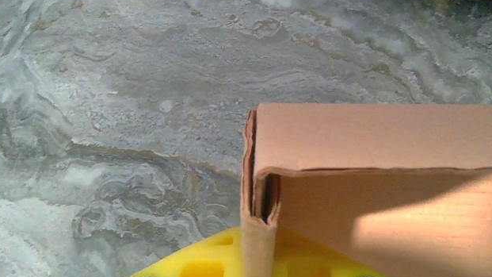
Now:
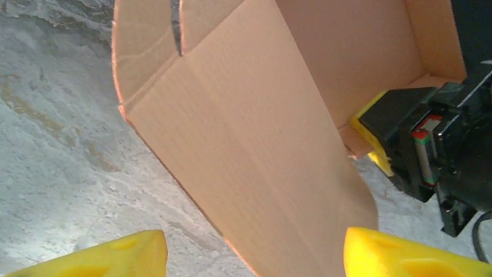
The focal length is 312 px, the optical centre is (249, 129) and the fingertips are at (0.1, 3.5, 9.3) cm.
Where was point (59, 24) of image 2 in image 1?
[126, 232]
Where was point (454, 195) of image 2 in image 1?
out of view
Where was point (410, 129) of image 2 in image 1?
out of view
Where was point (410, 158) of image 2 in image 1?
out of view
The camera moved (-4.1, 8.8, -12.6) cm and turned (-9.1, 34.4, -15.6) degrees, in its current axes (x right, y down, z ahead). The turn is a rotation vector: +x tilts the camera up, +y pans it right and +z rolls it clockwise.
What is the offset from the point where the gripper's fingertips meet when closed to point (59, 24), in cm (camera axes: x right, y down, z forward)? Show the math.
Match in image 1: (126, 232)
Lens distortion: small
Corrected for the turn = (126, 232) rotated by (9.1, -34.4, 15.6) degrees = (-234, 133)
Parallax in x = -234 - 59 = -293 px
Pixels from centre = -234 - 249 = -483 px
Depth = (focal length * move right - pixels from centre * move ahead) / parallax = (312 * (-4.1) - (-483) * (-12.6)) / (-293) = (-1279.2 - 6085.8) / (-293) = -7365 / (-293) = 25.1 cm
Right of the camera: about -15.4 cm
Down from the camera: about -8.6 cm
From the fingertips = (right, down, depth) - fingertips = (-15.4, -8.6, 25.1) - (0.1, 3.5, 9.3) = (-15.5, -12.1, 15.8) cm
Between the fingers? no
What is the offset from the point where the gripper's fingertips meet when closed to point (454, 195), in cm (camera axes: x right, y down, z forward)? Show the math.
Match in image 1: out of view, so can't triangulate
Estimated depth: about 18.6 cm
Right of the camera: about 12.4 cm
Down from the camera: about 4.0 cm
From the fingertips = (right, down, depth) - fingertips = (12.4, 4.0, 18.6) - (0.1, 3.5, 9.3) = (12.3, 0.5, 9.3) cm
Between the fingers? no
